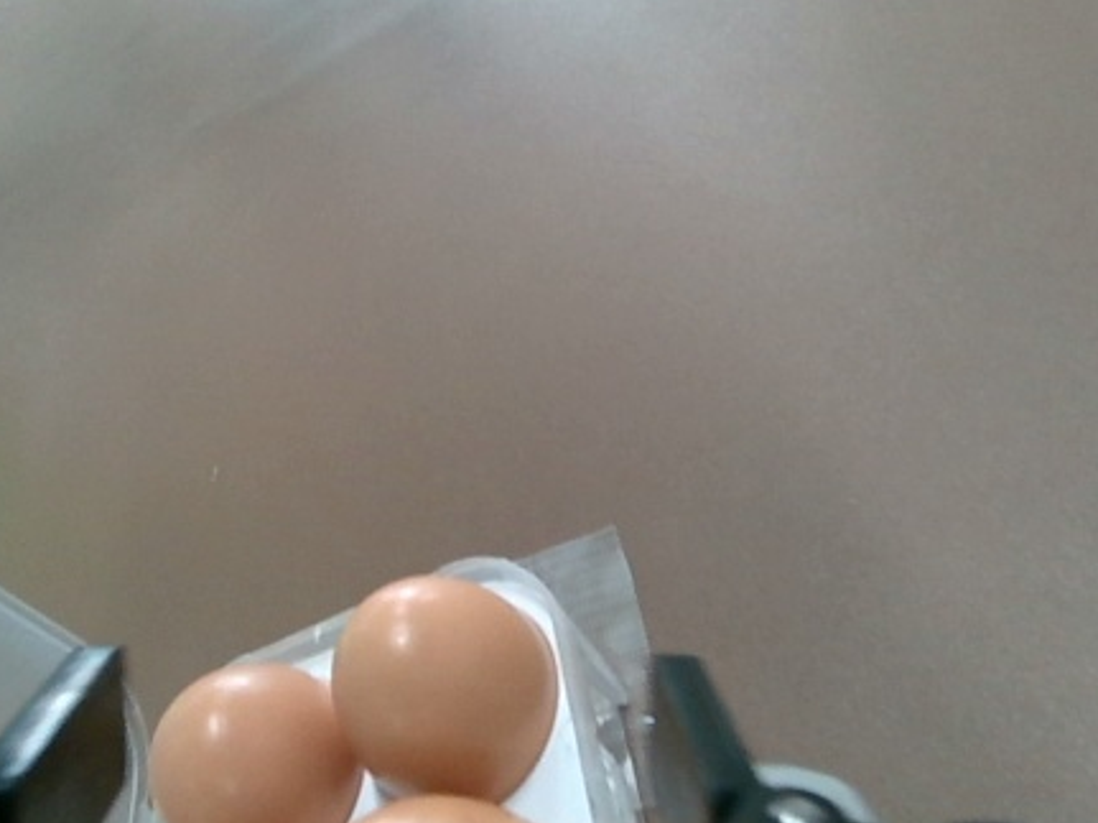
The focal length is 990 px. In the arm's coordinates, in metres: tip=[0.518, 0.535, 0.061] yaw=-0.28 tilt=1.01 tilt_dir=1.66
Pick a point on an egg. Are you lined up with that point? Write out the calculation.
Egg: pixel (253, 765)
Going straight down, the gripper lands at: (436, 711)
Error right in the image ≈ -0.037 m
Error up in the image ≈ -0.003 m
Image right, in the arm's axes = (cos(yaw), sin(yaw)) = (cos(-0.28), sin(-0.28)) = (0.961, -0.276)
Image up, in the arm's axes = (-sin(yaw), cos(yaw)) = (0.276, 0.961)
Move = error right * image right + error up * image up = -0.037 * (0.961, -0.276) + (-0.003) * (0.276, 0.961) = (-0.036, 0.007) m
Goal = tip + move = (0.518, 0.535) + (-0.036, 0.007) = (0.482, 0.542) m
Length of the move = sqrt((-0.036)^2 + 0.007^2) = 0.037 m
Lined up (within 0.02 m)? 0.037 >= 0.02, so no
